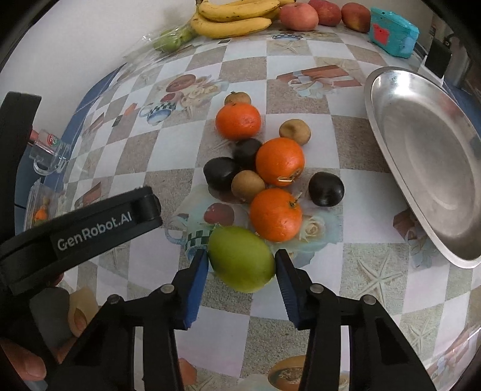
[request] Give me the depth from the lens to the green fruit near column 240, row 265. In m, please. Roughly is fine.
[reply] 0.11 m
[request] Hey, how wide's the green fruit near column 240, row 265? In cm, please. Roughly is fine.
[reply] 5 cm
